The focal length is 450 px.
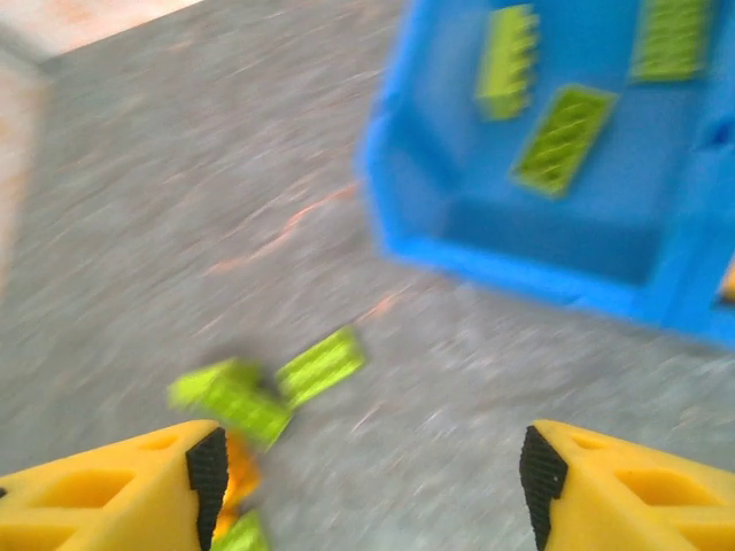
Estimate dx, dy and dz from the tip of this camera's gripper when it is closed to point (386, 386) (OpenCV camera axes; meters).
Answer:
(0.010, 0.046, 0.223)

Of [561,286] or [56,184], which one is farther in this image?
[56,184]

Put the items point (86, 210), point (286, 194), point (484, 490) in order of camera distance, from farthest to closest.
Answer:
point (86, 210)
point (286, 194)
point (484, 490)

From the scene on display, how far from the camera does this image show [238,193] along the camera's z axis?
418 mm

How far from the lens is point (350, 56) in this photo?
1.286ft

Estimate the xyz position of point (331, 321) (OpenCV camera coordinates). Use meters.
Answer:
(-0.032, 0.039, 0.346)

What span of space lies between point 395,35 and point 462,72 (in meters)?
0.119

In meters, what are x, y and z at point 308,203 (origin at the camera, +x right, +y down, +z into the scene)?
(-0.054, -0.057, 0.379)

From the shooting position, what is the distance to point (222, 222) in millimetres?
420

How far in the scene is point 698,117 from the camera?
10.28 inches

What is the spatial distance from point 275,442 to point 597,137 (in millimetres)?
315

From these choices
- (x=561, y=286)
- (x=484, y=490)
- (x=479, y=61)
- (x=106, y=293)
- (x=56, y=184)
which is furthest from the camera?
(x=56, y=184)

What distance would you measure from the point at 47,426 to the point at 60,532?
0.534 meters

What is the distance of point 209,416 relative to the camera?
379 mm

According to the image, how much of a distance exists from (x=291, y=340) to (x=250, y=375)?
0.137 ft

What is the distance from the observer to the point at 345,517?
310 mm

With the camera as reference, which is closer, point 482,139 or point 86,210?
point 482,139

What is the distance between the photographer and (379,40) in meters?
0.381

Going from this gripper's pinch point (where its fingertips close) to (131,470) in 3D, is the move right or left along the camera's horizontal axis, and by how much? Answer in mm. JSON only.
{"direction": "left", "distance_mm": 38}

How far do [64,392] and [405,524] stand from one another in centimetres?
39.4

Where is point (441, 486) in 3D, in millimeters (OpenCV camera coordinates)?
(44, 138, 287)

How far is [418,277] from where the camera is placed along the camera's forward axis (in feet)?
1.057

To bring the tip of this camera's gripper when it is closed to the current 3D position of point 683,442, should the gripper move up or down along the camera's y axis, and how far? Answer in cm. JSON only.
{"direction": "down", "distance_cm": 5.6}

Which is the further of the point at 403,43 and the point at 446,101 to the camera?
the point at 446,101

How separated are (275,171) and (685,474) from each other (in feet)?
1.250

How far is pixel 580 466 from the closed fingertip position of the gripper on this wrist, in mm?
40

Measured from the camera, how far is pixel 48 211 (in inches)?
21.97
